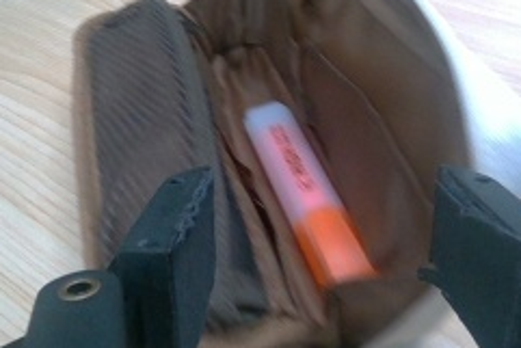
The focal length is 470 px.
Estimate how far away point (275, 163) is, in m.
0.220
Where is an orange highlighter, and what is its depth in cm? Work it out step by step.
Pixel: (310, 206)
Edge pixels: (282, 206), (328, 183)
Span in pixels = √((328 − 282)² + (206 − 183)²) = 51 px
Physical span ≈ 2.3 cm
Depth = focal length × physical span ÷ span in pixels = 470 × 2.3 ÷ 51 = 21.2 cm
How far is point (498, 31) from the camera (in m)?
0.315
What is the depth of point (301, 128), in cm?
23.4
